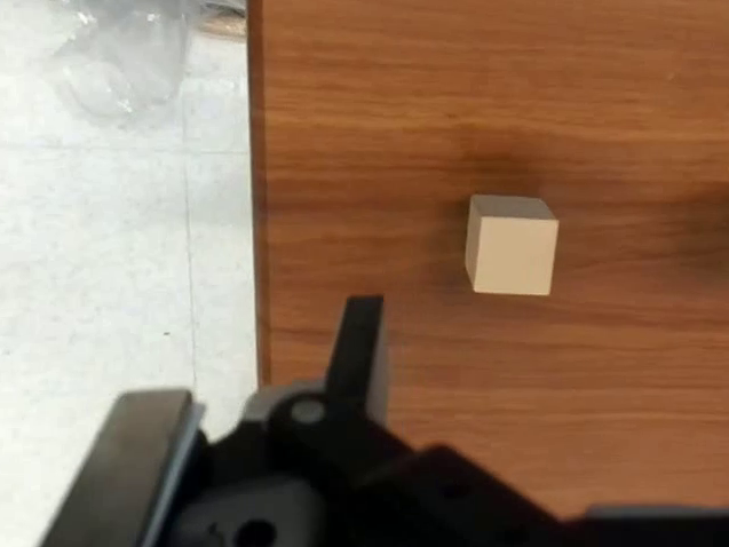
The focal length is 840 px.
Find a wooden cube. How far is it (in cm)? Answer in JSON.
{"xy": [513, 221], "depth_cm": 30.7}
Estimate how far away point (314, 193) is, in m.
0.330
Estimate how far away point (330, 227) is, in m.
0.334
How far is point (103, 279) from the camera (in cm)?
114.2
